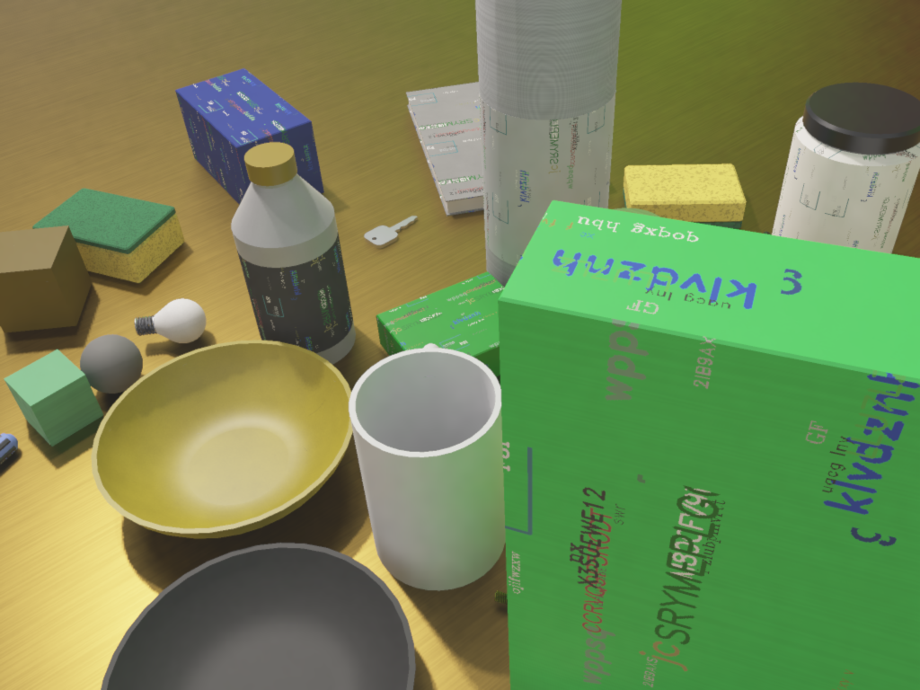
**What depth does the camera see the cube at <54, 397> at?
A. 33.2cm
B. 19.6cm
C. 56.1cm**
C. 56.1cm

**If you measured straight from the sponge at <686, 193> to point <903, 641> with a ruler, what would you get?
A. 69.9cm
B. 101.7cm
C. 48.1cm
D. 148.0cm**
C. 48.1cm

**What distance separates the bottle at <292, 257> from the camera?
A. 55.4cm
B. 116.2cm
C. 243.9cm**
A. 55.4cm

**The sponge at <686, 193> is how far from the camera?
A. 71.0cm
B. 117.0cm**
A. 71.0cm

